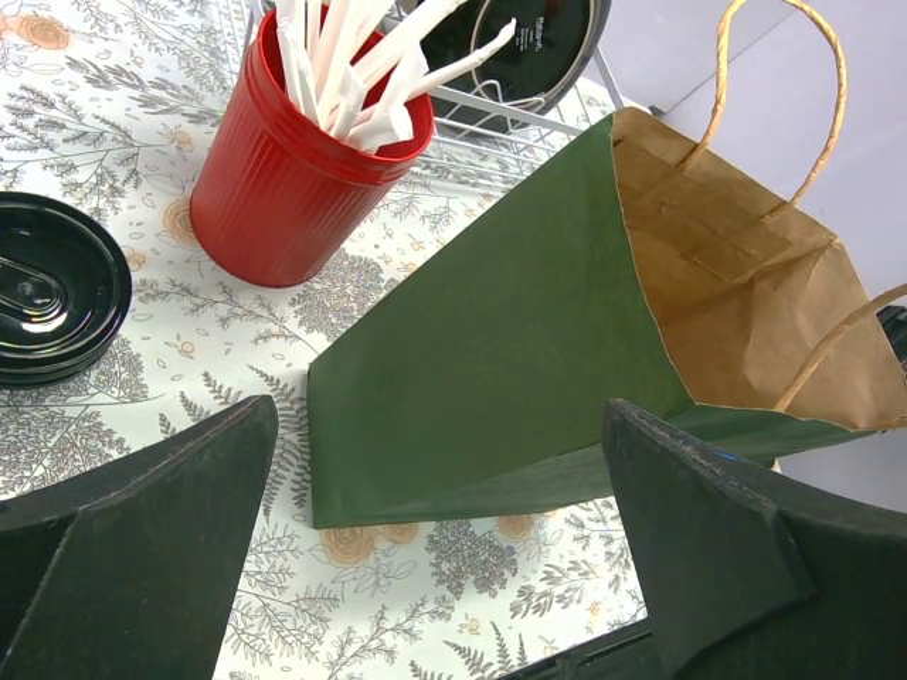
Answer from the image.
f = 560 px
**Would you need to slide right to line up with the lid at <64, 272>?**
No

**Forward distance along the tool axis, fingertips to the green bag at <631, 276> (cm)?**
4.4

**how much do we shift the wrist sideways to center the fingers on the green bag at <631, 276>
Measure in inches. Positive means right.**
+2.3

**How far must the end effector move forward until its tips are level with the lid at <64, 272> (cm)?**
12.9

